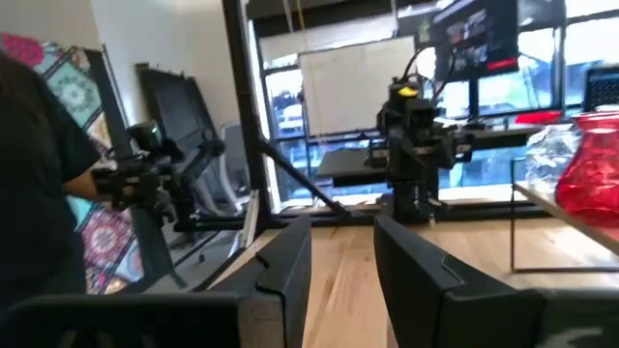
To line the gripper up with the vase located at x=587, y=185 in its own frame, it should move 243mm to the right and 56mm down.
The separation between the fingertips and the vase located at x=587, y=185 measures 304mm.
